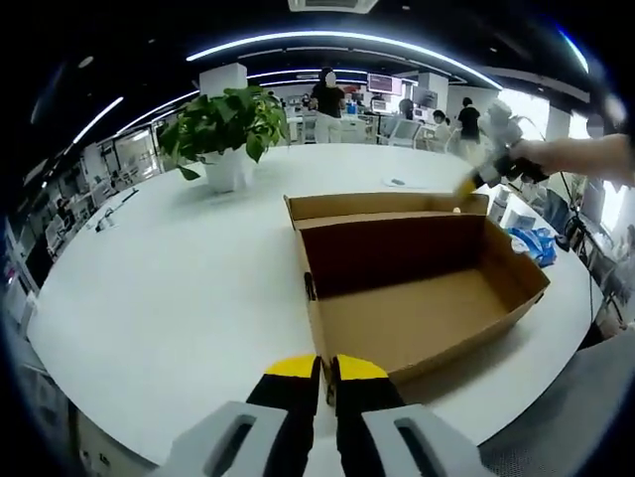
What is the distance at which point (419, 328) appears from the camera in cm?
21.6

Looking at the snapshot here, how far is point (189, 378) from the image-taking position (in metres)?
0.167

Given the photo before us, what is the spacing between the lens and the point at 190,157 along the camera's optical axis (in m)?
0.394

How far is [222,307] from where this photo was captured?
24.4 centimetres

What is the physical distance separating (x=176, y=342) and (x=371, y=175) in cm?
62.8

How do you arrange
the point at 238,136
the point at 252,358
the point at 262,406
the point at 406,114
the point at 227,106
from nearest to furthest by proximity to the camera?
the point at 262,406
the point at 252,358
the point at 227,106
the point at 238,136
the point at 406,114

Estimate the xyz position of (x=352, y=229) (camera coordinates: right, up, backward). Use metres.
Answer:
(0.027, 0.033, -0.224)

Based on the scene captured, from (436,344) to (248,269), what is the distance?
0.270 m

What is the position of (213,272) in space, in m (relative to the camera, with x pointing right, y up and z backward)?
(-0.176, -0.020, -0.290)

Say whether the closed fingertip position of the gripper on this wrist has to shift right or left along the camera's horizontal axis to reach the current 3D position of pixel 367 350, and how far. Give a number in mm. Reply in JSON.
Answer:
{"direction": "right", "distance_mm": 43}

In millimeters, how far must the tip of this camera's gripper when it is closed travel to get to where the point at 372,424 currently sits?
77

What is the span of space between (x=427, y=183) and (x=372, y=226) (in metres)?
0.479

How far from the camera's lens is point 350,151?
32.55 inches

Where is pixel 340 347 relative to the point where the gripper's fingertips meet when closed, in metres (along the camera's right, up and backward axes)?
(0.016, -0.038, -0.076)

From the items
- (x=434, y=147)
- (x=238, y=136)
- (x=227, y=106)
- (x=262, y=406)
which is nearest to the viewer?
(x=262, y=406)

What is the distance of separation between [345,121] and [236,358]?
9.989 ft

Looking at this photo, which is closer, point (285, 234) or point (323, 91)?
point (285, 234)

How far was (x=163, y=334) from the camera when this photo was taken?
0.665 ft

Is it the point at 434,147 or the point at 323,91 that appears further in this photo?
the point at 434,147

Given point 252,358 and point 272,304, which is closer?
point 252,358

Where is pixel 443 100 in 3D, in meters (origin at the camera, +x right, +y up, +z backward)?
(3.107, 4.267, -3.738)

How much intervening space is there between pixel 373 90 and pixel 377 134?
30.13 inches

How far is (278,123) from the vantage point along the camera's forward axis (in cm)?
45.5

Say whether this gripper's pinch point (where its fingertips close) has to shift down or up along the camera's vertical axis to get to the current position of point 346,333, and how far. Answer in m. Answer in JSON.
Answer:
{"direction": "down", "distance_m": 0.028}

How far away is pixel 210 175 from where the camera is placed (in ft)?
1.561

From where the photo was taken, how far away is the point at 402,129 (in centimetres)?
215.7

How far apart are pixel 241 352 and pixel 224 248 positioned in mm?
198
